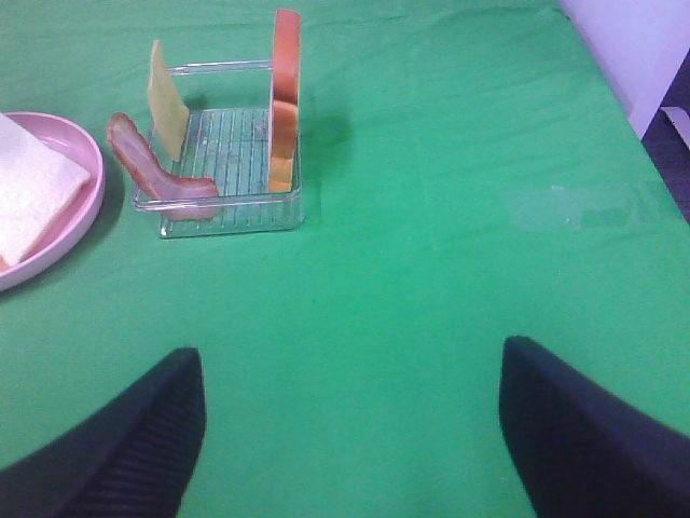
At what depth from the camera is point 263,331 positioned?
0.40 m

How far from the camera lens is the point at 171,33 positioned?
0.65m

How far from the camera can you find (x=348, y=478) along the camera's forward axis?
333 mm

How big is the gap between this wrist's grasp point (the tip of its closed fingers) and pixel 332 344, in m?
0.27

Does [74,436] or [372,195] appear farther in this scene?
[372,195]

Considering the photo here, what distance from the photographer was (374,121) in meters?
0.55

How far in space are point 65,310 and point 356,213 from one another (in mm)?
242

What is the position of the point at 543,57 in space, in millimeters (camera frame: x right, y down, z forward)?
(223, -205, 610)

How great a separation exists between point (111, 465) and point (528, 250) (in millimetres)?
409

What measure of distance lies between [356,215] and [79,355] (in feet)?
0.78

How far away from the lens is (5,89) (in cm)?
58.4

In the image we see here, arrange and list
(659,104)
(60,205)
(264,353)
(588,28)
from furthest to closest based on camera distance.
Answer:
(588,28) → (659,104) → (60,205) → (264,353)

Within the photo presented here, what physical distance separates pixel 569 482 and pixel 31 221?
1.526 feet

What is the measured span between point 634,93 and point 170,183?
49.4cm

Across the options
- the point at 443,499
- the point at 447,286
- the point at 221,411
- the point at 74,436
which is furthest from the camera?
the point at 447,286

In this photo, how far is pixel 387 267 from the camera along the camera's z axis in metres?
0.43

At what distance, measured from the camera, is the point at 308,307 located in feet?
1.35

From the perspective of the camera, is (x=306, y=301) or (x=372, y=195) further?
(x=372, y=195)

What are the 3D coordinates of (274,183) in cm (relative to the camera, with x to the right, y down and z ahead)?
(-6.1, -4.8, 46.2)

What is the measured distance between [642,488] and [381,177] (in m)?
0.44

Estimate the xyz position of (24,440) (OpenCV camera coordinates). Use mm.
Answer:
(-207, 129, 351)

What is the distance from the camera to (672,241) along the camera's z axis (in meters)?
0.45

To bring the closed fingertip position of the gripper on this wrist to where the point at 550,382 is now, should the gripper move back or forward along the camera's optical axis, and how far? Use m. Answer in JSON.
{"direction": "back", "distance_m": 0.025}

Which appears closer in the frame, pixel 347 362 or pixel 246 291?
pixel 347 362

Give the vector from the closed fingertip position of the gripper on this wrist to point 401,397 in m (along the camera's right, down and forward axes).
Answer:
(0.038, 0.075, 0.245)

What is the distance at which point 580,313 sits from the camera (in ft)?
1.32

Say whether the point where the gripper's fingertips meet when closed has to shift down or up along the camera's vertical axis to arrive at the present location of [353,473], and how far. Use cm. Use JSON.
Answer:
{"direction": "down", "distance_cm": 11.3}
